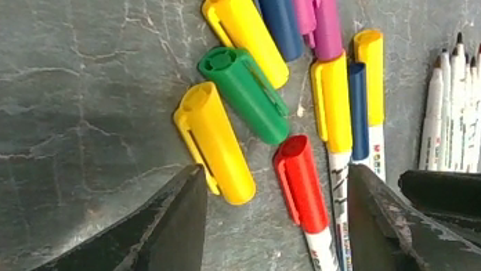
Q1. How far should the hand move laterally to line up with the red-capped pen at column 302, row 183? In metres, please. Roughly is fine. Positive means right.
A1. 0.01

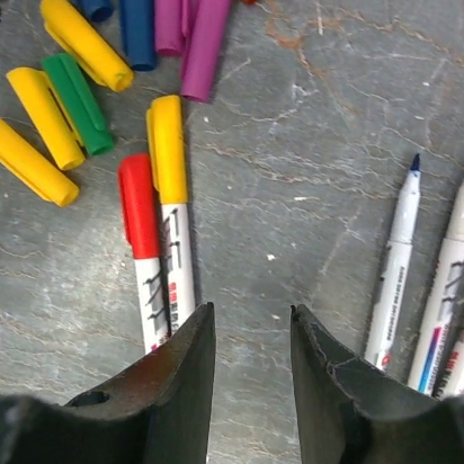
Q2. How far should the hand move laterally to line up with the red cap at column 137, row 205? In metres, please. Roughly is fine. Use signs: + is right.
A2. -0.05

